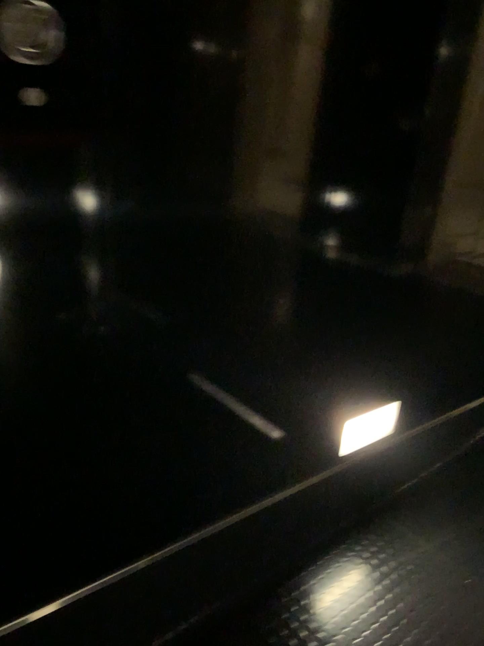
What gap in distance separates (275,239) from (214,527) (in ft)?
2.30

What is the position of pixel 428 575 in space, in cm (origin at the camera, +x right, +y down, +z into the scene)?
(53, 73, 150)

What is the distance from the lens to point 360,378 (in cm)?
150

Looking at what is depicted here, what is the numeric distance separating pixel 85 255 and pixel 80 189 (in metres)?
0.10

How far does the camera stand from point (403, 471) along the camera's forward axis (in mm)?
1890

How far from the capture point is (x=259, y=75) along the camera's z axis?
932 mm

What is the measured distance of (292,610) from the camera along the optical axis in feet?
4.46

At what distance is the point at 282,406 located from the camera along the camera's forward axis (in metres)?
1.30

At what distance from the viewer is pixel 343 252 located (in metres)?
1.25

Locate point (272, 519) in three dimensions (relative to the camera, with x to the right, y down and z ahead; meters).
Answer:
(0.08, 0.55, 1.44)

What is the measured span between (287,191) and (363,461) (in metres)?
0.99

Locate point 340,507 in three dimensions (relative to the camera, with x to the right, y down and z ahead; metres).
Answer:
(0.31, 0.60, 1.66)

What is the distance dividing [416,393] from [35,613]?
1271mm

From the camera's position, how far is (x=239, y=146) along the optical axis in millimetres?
948

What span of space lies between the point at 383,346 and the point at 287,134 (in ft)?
2.45

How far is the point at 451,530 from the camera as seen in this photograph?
1684 mm

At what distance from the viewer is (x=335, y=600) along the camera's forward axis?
140 centimetres
